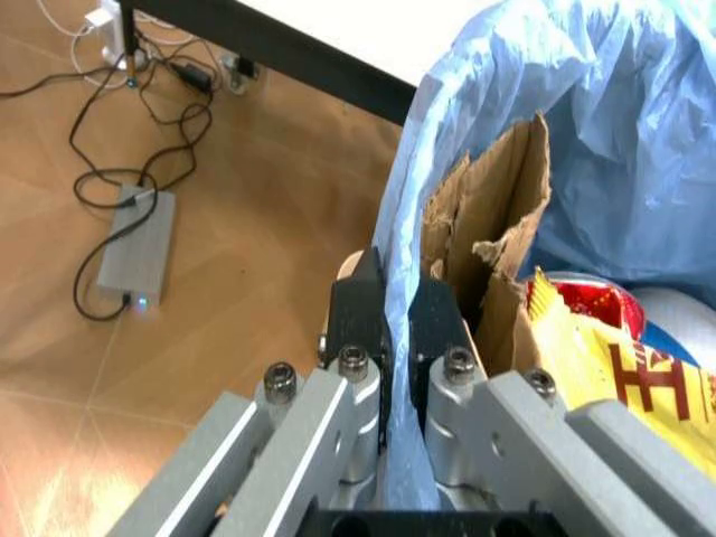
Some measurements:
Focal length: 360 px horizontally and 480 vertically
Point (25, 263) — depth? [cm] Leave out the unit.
86.6

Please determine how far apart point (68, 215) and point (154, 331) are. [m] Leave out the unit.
0.342

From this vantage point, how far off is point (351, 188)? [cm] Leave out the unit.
136.6

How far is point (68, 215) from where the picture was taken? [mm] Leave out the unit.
950

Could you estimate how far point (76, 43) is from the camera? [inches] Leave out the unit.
46.8

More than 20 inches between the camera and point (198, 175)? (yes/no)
Yes

